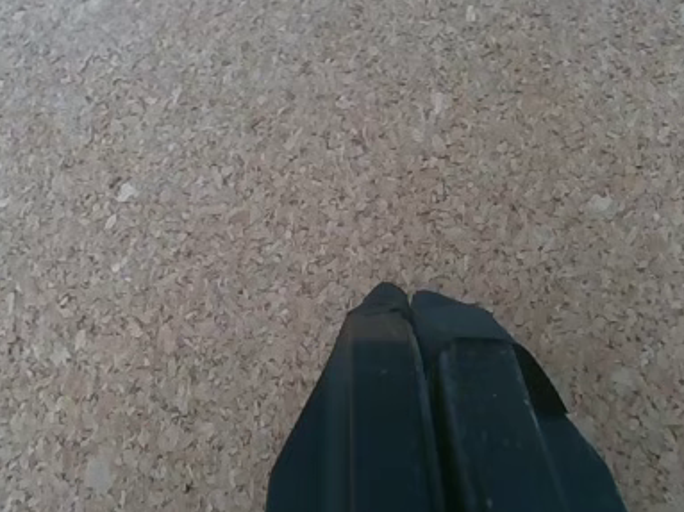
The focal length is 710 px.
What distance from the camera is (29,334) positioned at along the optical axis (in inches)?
4.84

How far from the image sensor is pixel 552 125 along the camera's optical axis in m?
0.12

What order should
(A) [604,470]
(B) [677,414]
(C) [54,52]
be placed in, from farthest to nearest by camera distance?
(C) [54,52], (B) [677,414], (A) [604,470]

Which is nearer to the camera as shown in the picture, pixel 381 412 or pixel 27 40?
pixel 381 412

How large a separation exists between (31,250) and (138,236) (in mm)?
22

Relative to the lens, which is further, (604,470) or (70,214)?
(70,214)

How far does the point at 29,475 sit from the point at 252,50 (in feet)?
0.31

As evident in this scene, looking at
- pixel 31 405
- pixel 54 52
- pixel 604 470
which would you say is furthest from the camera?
pixel 54 52

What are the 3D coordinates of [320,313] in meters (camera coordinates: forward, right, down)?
(0.113, -0.003, 0.009)

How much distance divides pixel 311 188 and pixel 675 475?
74mm

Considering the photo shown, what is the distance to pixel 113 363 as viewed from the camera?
4.58 inches

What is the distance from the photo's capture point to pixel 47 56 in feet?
0.55

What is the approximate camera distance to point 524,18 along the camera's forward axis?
0.462 feet

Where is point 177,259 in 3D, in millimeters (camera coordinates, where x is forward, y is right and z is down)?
(125, -29, 1)

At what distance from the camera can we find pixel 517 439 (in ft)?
0.21

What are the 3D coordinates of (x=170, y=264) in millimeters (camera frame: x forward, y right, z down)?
(125, -30, 2)

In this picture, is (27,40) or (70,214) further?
(27,40)

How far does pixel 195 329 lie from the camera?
117mm

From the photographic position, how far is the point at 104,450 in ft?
0.35

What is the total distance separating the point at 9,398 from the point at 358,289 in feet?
0.20

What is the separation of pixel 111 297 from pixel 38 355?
1.5cm

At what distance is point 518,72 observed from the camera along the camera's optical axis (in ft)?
0.44
